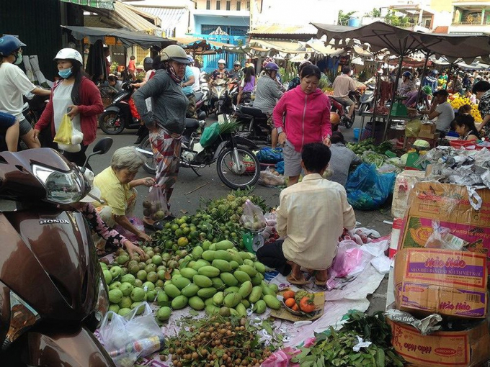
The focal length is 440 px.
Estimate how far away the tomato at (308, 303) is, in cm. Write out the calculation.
Endpoints: (307, 296), (307, 313)
Real span: about 13.6 cm
Apparent span = 313 - 296 = 17 px
Depth = focal length * real span / apparent span = 440 * 13.6 / 17 = 352.0 cm
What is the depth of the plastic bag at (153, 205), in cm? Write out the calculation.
Endpoints: (155, 185), (155, 220)
Real span: about 39.7 cm
Apparent span = 220 - 185 = 35 px
Depth = focal length * real span / apparent span = 440 * 39.7 / 35 = 499.1 cm
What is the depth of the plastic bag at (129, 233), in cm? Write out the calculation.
Endpoints: (115, 219), (146, 240)
Real span: about 37.2 cm
Apparent span = sqrt((146 - 115)^2 + (240 - 219)^2) = 37 px
Depth = focal length * real span / apparent span = 440 * 37.2 / 37 = 442.4 cm
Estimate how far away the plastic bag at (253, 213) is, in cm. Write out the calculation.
Endpoints: (250, 200), (250, 230)
Real span: about 31.2 cm
Apparent span = 230 - 200 = 30 px
Depth = focal length * real span / apparent span = 440 * 31.2 / 30 = 457.6 cm
